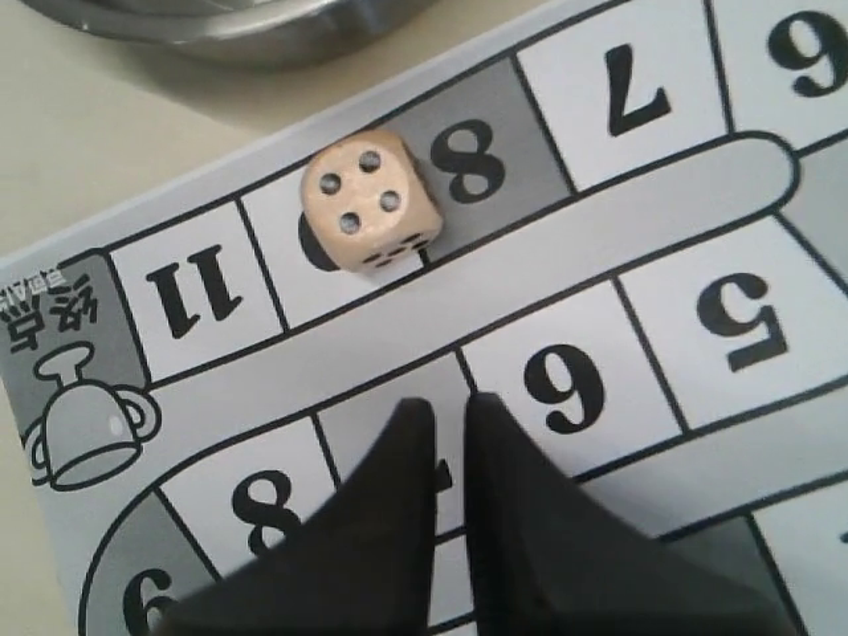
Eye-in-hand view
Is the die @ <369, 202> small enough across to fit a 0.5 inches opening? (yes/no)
No.
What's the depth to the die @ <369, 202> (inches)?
6.4 inches.
